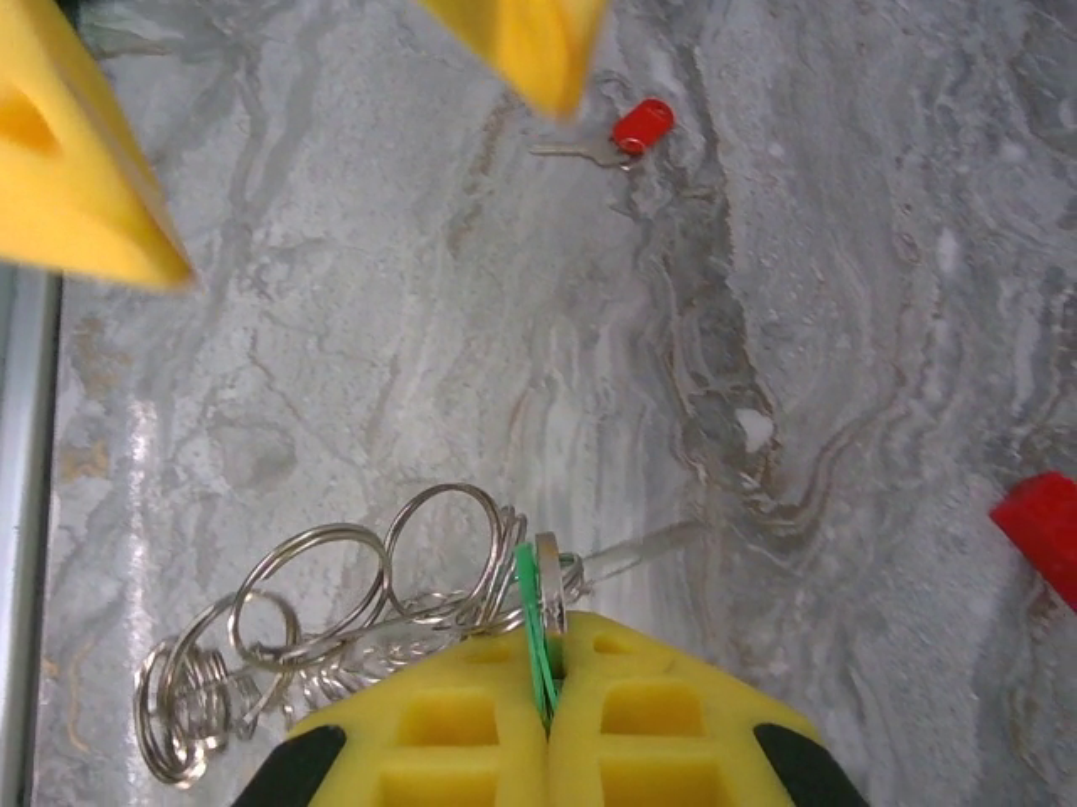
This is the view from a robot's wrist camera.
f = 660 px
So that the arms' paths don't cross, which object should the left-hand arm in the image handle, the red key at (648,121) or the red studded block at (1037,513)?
the red key

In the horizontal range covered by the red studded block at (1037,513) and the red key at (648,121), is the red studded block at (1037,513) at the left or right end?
right

